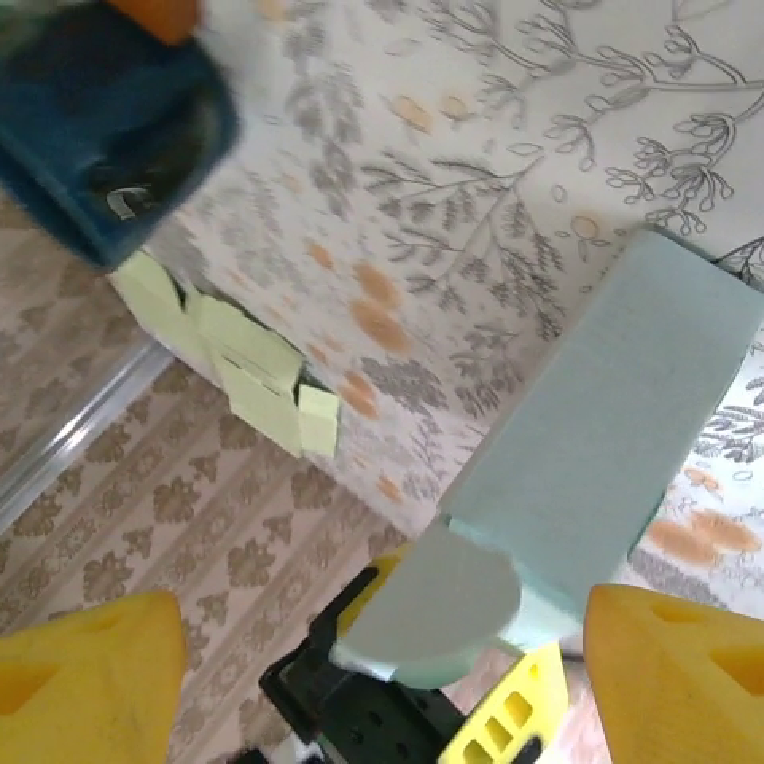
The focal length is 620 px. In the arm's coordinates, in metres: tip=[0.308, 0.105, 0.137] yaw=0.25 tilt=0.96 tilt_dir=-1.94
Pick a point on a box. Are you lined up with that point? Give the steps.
Box: pixel (618, 424)
Going straight down, the gripper lands at: (762, 110)
Error right in the image ≈ 0.016 m (as if seen from straight overhead; perspective puts the point's pixel left of the landing spot)
Error up in the image ≈ -0.042 m
Image right, in the arm's axes = (cos(yaw), sin(yaw)) = (cos(0.25), sin(0.25)) = (0.969, 0.247)
Image up, in the arm's axes = (-sin(yaw), cos(yaw)) = (-0.247, 0.969)
Move = error right · image right + error up · image up = 0.016 · (0.969, 0.247) + (-0.042) · (-0.247, 0.969) = (0.026, -0.037) m
Target = tip + move = (0.308, 0.105) + (0.026, -0.037) = (0.334, 0.068) m
Distance to move = √(0.026² + (-0.037)²) = 0.045 m
Lined up (within 0.02 m)? 0.045 ≥ 0.02, so no
